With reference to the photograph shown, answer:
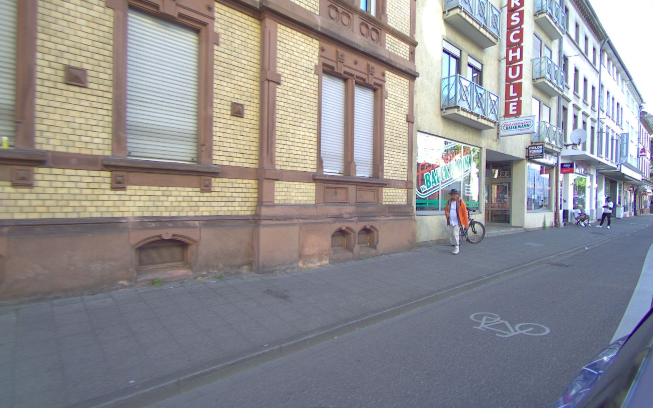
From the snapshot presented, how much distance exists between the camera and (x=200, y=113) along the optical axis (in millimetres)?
5508

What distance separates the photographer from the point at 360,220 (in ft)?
24.8

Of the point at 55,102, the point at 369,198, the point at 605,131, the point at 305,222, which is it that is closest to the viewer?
the point at 55,102

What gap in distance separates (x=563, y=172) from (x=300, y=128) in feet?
60.5

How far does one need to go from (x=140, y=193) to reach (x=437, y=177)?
8295 millimetres

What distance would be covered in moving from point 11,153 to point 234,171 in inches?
111

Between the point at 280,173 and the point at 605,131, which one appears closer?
the point at 280,173

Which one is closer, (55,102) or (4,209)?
(4,209)

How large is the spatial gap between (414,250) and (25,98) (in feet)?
25.9

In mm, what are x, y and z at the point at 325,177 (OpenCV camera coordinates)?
(62, -444, 6864)

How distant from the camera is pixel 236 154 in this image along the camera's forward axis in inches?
230

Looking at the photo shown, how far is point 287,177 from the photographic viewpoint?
6349 mm

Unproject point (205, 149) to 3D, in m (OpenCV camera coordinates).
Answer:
(-1.90, -0.79, 5.49)

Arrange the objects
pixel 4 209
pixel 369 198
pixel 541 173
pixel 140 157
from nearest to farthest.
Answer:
pixel 4 209, pixel 140 157, pixel 369 198, pixel 541 173

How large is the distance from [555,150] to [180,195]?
1866 centimetres

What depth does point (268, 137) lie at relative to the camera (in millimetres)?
6105

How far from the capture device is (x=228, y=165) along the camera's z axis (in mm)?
5741

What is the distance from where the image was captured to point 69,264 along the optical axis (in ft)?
13.9

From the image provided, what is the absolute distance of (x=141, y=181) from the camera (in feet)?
16.0

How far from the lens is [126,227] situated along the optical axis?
4.67 metres

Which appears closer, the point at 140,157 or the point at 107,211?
the point at 107,211

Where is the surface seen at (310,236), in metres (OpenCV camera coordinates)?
(-0.23, 0.68, 6.59)

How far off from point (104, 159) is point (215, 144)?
1.64 metres
